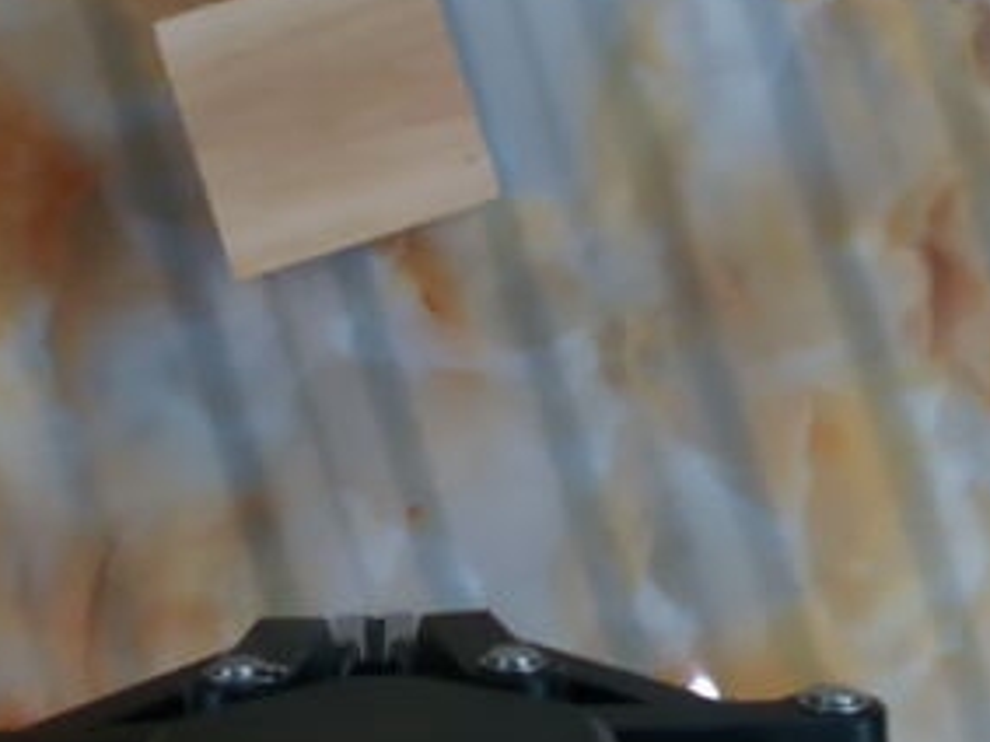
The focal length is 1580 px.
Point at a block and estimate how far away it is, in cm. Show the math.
Position in the image: (309, 68)
Endpoints: (196, 153), (456, 69)
Span in pixels = √((456 − 196)² + (153 − 69)²) = 273 px
Actual span ≈ 5.8 cm
Depth = focal length × actual span ÷ span in pixels = 1580 × 5.8 ÷ 273 = 33.6 cm
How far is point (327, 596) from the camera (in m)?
0.40
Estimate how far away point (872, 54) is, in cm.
40.2
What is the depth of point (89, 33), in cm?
39.6
